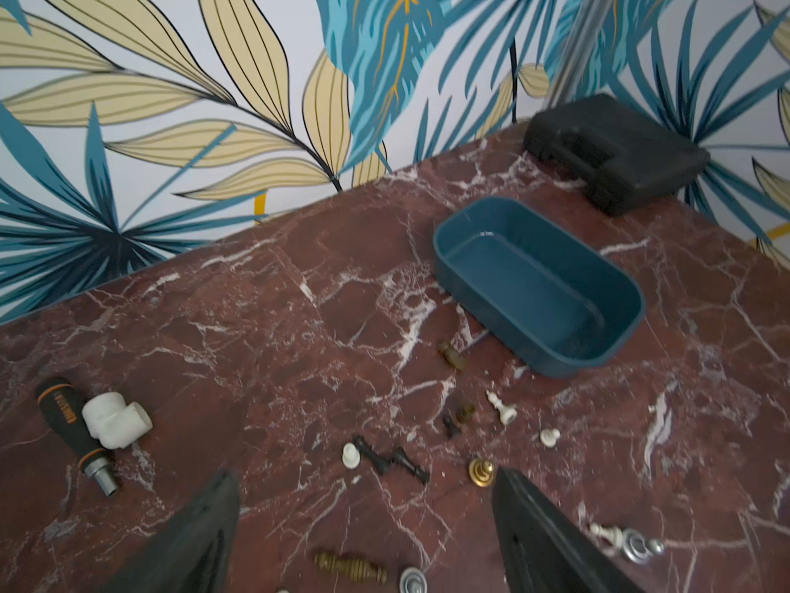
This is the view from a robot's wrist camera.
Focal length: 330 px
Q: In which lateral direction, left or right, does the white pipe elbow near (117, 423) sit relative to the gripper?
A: Left, as far as I can tell.
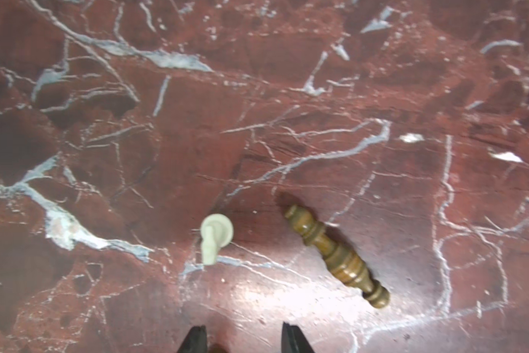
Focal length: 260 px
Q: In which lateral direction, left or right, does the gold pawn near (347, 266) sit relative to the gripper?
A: Right, as far as I can tell.
